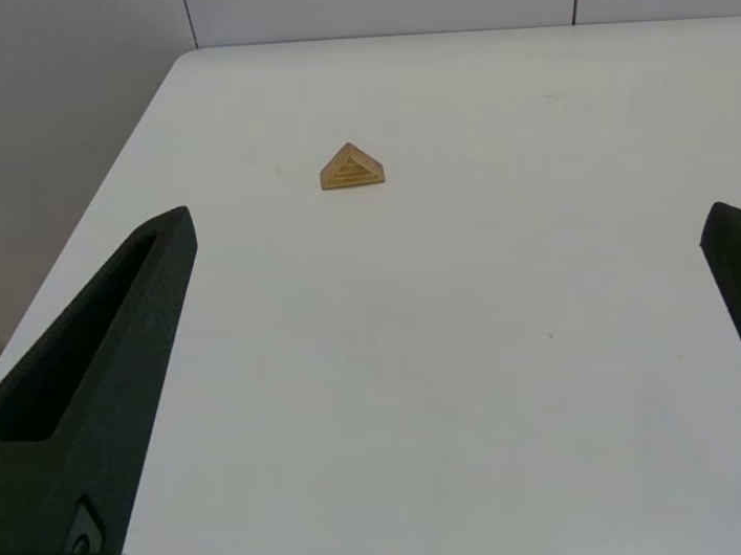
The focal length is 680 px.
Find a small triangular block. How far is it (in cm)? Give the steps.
Position in the image: (354, 169)
Edge pixels: (321, 168), (376, 161)
Apparent size = √((376 - 321)² + (168 - 161)²) = 55 px
Physical size ≈ 4.2 cm
Distance from the camera = focal length · physical size / apparent size = 680 · 4.2 / 55 = 51.9 cm
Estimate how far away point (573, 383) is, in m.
0.357
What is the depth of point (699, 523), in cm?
29.6
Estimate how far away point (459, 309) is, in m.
0.404
